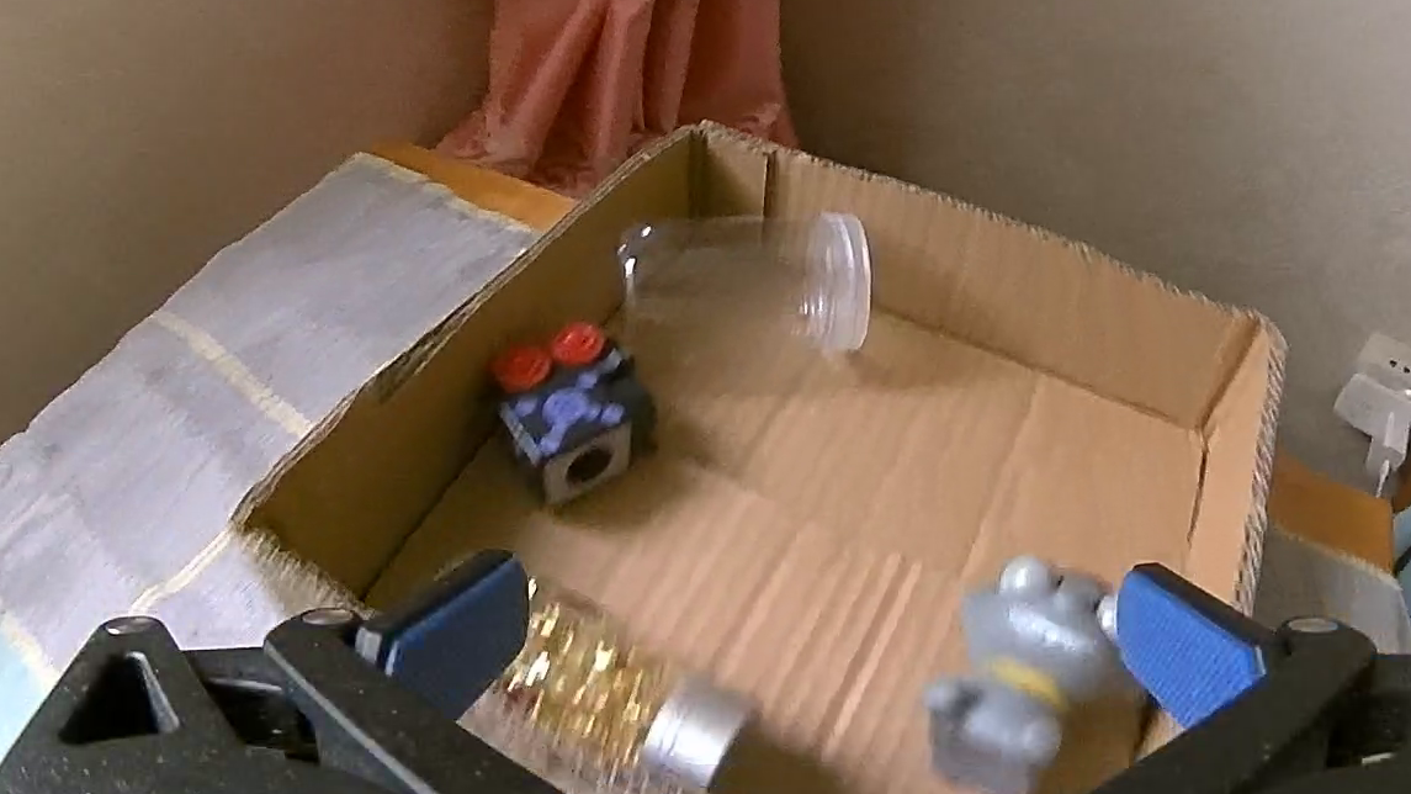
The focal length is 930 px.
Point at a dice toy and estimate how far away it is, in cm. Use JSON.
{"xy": [576, 419], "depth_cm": 28.8}
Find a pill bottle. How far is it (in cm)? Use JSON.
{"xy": [613, 697], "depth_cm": 22.8}
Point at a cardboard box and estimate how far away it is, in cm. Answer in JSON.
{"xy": [1247, 444], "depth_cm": 28.9}
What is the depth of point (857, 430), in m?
0.347
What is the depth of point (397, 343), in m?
0.364
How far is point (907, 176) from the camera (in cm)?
97.9
